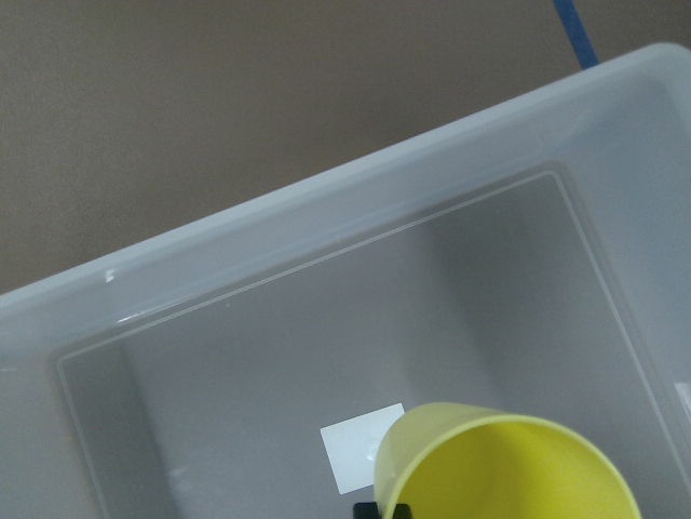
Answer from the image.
Operator: Give me the range from the camera to the point at 629,302.
Robot: around 0.259 m
Operator: Distance from camera: which is greater, the point at 300,256 or the point at 609,66?
Robot: the point at 300,256
Operator: What depth does the camera see the point at 148,295 at?
Robot: around 0.255 m
Operator: Could you check if the point at 175,137 is closer to the camera than 0.14 m? (yes/no)
Robot: no
Operator: The point at 336,98 — depth?
Robot: around 0.277 m
Operator: What's the depth to the point at 533,264?
Robot: around 0.264 m
